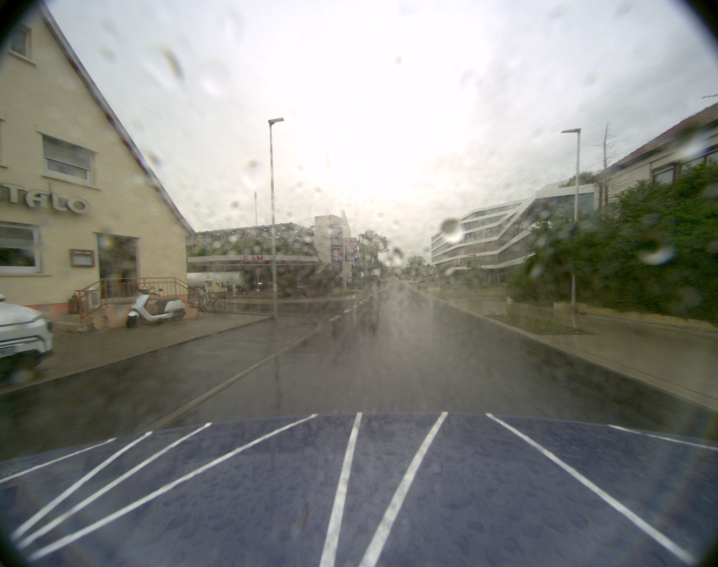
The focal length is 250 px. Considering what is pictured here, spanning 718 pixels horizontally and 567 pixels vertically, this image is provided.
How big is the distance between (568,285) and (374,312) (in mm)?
9322

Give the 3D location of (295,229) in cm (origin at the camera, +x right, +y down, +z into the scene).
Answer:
(-1615, -1401, 6247)

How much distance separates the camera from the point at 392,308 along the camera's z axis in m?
16.0

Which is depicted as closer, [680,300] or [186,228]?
[680,300]

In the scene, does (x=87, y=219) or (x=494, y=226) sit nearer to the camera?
(x=87, y=219)

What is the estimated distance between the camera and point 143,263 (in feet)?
30.0

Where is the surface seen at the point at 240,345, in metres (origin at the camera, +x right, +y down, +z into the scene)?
(-3.09, 1.53, 6.51)

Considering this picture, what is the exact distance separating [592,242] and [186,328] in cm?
1470

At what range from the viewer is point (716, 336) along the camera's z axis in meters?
6.42

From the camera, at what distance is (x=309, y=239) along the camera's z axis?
210 ft

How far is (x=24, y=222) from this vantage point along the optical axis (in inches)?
259

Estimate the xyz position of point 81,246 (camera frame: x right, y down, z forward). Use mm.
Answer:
(-8404, -1204, 7594)

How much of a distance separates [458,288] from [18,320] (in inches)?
1750

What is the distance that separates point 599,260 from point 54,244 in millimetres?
17160

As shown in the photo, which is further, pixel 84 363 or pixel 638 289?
pixel 638 289

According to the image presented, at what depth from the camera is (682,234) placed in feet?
21.6

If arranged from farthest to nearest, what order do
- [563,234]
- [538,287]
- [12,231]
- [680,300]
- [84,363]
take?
[538,287], [563,234], [680,300], [12,231], [84,363]

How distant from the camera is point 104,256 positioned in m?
9.39

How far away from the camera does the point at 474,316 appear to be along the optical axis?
11510 millimetres

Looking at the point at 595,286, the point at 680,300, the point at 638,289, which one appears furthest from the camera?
the point at 595,286

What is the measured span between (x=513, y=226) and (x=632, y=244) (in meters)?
53.2

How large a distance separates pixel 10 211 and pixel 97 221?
1.68 meters

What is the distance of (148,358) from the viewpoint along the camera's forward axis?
520 cm
